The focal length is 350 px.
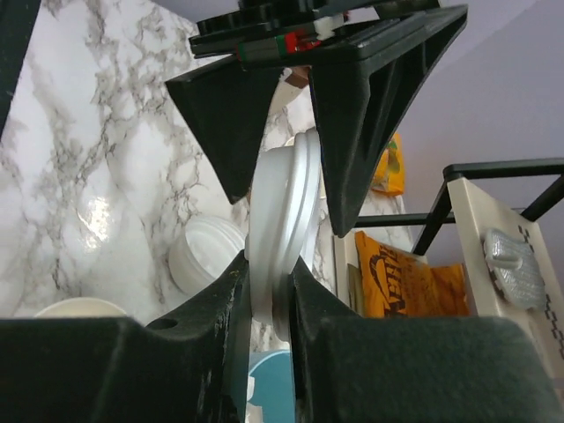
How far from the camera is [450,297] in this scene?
0.64 m

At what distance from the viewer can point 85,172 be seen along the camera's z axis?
1.255 ft

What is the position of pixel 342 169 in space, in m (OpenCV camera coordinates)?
(0.023, -0.017, 0.138)

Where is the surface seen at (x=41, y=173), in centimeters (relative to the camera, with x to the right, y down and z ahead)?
(-25.2, -4.2, 35.6)

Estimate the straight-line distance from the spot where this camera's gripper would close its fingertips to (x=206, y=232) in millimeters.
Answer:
257

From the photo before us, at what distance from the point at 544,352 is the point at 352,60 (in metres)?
0.46

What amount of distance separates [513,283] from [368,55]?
1.140 feet

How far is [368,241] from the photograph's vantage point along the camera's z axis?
56.1cm

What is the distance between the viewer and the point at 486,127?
0.68 meters

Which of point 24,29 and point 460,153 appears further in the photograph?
point 460,153

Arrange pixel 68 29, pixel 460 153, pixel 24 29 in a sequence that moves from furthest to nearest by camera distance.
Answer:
pixel 460 153 → pixel 68 29 → pixel 24 29

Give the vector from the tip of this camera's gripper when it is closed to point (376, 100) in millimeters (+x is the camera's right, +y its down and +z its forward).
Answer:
(46, -69, 1)

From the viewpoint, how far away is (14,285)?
0.31 m

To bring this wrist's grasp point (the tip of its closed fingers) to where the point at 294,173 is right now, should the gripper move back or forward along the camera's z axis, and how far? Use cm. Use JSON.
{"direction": "back", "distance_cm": 2.0}

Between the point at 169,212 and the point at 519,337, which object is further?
the point at 169,212

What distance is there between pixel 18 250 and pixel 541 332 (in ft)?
1.91

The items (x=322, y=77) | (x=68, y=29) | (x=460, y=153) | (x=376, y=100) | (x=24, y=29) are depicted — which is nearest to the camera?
(x=322, y=77)

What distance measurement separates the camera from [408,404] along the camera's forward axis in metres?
0.03

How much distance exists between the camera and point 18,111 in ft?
1.19

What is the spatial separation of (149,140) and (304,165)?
372mm

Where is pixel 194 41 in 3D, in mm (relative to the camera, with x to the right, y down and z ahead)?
(-41, -79, 158)

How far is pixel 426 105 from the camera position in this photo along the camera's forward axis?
2.596 ft

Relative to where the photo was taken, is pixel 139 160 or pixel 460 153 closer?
pixel 139 160

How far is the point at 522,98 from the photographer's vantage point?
63.1 centimetres

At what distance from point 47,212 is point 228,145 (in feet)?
0.84

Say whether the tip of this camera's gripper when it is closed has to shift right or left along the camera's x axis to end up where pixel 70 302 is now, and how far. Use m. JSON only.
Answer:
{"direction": "left", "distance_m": 0.153}

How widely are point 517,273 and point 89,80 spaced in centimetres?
55.0
